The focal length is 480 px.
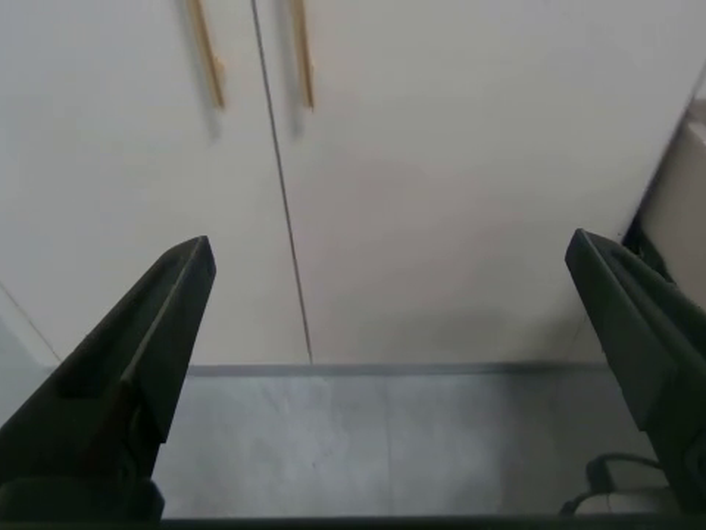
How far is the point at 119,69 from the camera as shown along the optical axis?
16.37 inches

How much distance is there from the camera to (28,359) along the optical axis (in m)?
0.68

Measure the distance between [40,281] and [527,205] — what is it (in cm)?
59.3

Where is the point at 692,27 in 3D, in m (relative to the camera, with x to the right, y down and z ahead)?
(0.283, -0.199, 0.395)

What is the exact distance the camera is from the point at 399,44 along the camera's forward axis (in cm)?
40.2

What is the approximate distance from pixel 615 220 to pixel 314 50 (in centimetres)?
38.0

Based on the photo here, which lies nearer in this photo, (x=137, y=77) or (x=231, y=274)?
(x=137, y=77)

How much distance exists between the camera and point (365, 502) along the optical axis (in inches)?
26.50

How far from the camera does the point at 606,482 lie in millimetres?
517

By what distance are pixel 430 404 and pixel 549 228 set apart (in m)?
0.37

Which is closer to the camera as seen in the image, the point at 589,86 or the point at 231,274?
the point at 589,86

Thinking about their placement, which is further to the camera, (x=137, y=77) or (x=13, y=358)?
(x=13, y=358)

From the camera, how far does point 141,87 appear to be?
1.398 ft

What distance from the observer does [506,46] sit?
0.40 m

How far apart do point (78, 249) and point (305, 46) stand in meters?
0.37

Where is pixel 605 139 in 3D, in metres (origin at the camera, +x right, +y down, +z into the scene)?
(0.248, -0.124, 0.467)

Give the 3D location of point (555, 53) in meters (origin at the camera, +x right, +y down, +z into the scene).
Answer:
(0.173, -0.182, 0.409)

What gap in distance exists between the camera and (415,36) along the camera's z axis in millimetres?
397

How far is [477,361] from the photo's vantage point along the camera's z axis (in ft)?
2.39

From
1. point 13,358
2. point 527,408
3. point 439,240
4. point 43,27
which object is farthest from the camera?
point 527,408

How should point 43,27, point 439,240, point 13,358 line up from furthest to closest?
1. point 13,358
2. point 439,240
3. point 43,27

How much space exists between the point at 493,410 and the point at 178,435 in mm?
499

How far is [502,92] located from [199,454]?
64.4cm
